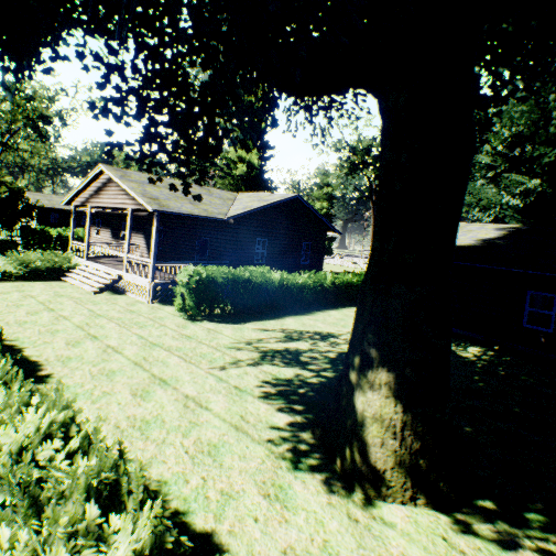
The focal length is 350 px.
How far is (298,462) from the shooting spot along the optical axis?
21.5 feet

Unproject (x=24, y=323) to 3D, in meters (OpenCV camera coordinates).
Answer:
(-8.81, 1.53, 11.86)

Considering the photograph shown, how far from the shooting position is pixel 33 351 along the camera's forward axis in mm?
9644

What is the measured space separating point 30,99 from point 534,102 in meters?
44.9

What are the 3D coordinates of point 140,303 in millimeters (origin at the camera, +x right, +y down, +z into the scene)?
(-6631, 1159, 16615)

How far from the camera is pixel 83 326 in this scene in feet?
40.3

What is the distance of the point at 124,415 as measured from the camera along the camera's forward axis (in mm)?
7211

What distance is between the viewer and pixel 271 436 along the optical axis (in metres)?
7.22

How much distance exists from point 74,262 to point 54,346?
12.4 meters

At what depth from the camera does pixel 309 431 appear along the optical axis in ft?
25.0

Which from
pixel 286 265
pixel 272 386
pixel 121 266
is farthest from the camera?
pixel 286 265

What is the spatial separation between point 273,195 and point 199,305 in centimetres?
1162

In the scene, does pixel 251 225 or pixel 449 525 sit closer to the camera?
pixel 449 525

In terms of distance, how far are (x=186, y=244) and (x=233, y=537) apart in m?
19.5

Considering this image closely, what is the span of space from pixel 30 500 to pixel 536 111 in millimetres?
29933

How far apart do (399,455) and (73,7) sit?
11981 millimetres

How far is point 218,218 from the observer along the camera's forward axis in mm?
18313

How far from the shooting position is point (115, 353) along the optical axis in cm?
1024

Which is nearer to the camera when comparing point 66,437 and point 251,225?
point 66,437

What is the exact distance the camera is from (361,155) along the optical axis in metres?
48.8

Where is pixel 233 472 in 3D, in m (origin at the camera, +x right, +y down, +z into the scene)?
(-0.75, 3.18, 6.04)

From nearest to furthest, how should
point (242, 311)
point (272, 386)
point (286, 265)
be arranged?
point (272, 386) < point (242, 311) < point (286, 265)
